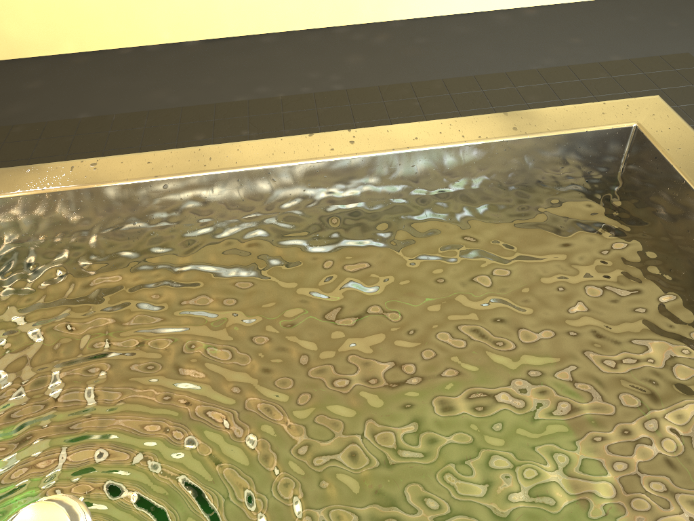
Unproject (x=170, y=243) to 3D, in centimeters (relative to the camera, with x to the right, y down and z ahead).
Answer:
(-34, -1, 115)

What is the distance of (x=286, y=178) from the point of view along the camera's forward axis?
3.78 feet

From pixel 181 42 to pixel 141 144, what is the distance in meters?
1.03

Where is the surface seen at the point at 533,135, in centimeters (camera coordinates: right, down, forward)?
(36, -22, 116)

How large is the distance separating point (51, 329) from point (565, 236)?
917mm

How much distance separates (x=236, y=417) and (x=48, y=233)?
587 millimetres

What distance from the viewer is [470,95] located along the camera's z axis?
9.06ft

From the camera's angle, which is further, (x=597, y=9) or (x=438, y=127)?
(x=597, y=9)

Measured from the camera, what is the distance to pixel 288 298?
3.39ft

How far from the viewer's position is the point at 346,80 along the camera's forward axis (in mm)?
2929

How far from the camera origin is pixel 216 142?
2.58 m

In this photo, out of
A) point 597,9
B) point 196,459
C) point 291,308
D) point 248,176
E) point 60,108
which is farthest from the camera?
point 597,9

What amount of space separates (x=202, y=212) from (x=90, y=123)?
73.6 inches

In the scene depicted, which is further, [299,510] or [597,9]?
[597,9]

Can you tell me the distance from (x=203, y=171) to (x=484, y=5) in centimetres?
282

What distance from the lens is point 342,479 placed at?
0.79m

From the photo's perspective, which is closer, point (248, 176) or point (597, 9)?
point (248, 176)

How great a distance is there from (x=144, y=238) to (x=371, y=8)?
2.61 metres

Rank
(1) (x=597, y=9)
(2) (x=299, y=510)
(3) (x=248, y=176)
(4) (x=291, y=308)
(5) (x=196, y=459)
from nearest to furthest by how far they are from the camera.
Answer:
(2) (x=299, y=510) → (5) (x=196, y=459) → (4) (x=291, y=308) → (3) (x=248, y=176) → (1) (x=597, y=9)

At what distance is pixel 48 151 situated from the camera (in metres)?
2.59

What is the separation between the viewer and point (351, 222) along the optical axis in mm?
1174

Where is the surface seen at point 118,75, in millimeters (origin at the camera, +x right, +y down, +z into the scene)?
(-1176, -903, 3091)

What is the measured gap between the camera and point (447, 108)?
2689 mm
